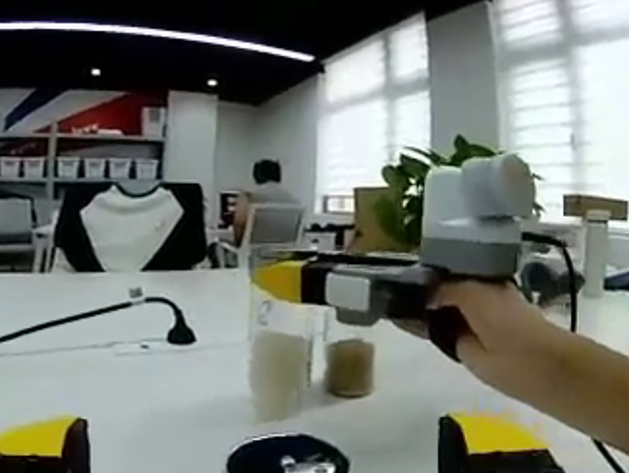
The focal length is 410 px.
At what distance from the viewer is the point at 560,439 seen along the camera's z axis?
26.5 centimetres

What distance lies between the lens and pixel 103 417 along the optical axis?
0.893 ft

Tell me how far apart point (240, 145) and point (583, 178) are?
432.5 centimetres

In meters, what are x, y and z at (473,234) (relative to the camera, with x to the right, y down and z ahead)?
(0.092, -0.001, 0.222)

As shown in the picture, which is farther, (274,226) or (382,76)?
(382,76)

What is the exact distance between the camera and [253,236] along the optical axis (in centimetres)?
258.6

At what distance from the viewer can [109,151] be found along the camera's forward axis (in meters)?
4.410

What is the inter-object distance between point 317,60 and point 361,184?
1.633 meters

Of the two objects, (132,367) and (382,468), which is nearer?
(382,468)

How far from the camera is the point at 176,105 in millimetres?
4856

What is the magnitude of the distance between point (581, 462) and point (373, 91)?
3730 mm

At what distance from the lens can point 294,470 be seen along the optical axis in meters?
0.115

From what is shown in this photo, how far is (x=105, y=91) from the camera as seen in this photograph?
446.0 cm

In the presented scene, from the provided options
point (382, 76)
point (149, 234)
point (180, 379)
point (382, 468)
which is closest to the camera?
point (382, 468)

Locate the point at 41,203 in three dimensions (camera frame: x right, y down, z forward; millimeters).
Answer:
(-3203, -408, 3990)

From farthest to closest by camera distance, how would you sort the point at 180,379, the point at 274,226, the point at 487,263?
the point at 274,226
the point at 180,379
the point at 487,263

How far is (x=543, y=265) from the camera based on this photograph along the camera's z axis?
0.799 meters

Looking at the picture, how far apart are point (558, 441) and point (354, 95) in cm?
391.6

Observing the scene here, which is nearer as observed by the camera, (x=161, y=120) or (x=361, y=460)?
(x=361, y=460)

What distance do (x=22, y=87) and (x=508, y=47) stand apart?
17.145 feet

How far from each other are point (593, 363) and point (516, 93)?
2.646m

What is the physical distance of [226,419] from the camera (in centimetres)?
30.4

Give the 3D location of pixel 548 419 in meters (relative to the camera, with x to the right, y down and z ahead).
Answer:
(0.221, 0.165, 0.301)
